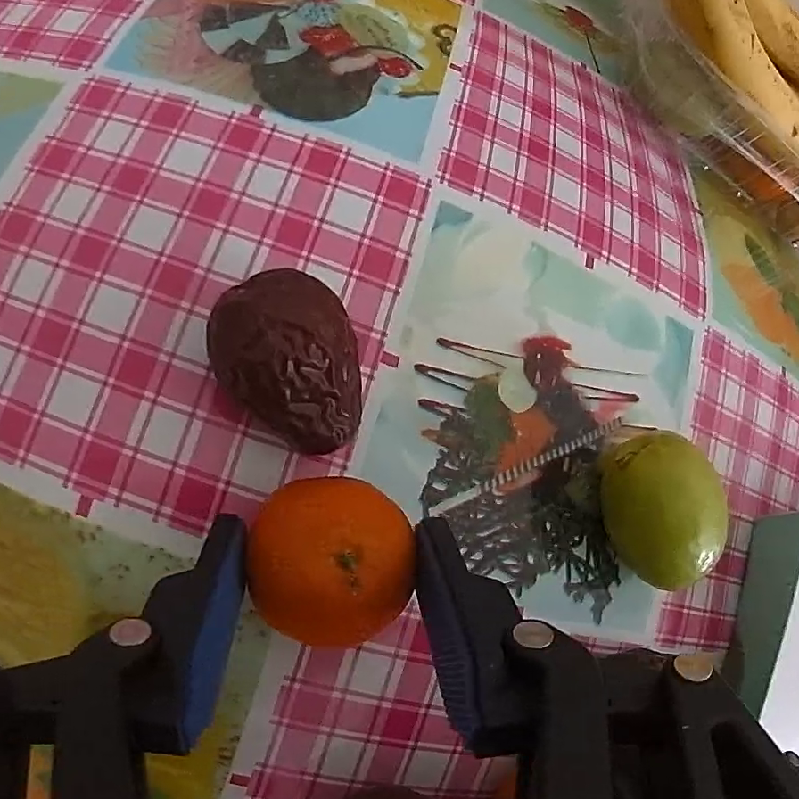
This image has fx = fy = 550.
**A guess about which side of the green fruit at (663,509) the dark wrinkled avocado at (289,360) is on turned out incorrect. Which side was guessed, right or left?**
Right.

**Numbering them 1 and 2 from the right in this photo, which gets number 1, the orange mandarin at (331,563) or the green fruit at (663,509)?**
The green fruit.

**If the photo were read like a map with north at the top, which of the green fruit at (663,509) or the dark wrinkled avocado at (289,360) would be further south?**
The green fruit.

